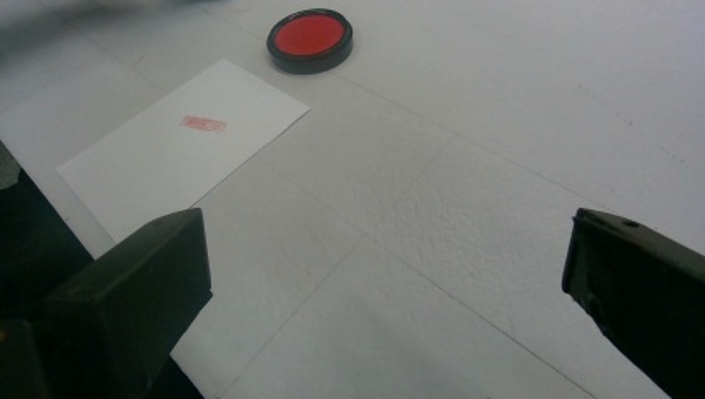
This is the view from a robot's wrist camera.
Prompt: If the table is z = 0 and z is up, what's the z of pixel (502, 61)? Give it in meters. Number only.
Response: 0.000

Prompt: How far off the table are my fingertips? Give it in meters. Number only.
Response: 0.079

